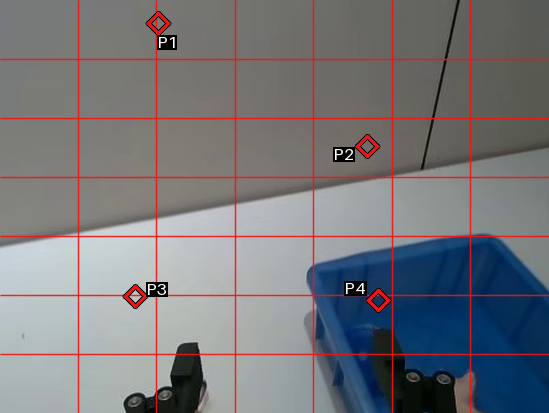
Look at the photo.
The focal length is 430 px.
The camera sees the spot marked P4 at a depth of 377 millimetres.
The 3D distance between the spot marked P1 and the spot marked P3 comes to 262 millimetres.
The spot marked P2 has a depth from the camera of 552 millimetres.
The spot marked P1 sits 397 millimetres from the camera.
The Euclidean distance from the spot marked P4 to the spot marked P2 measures 240 millimetres.
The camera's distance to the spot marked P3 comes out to 409 millimetres.
